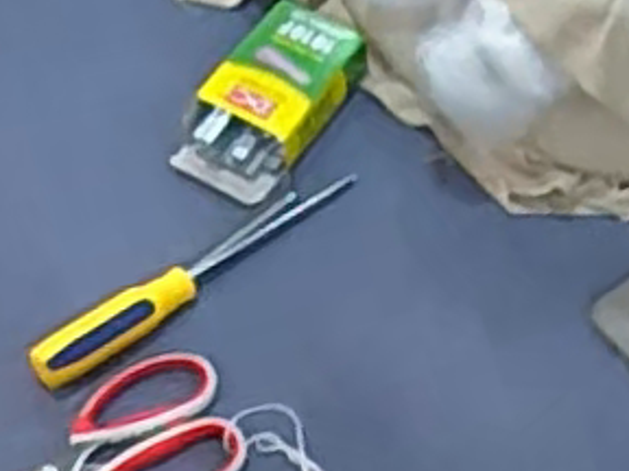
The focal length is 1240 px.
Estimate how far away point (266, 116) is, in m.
0.866
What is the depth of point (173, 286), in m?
0.799
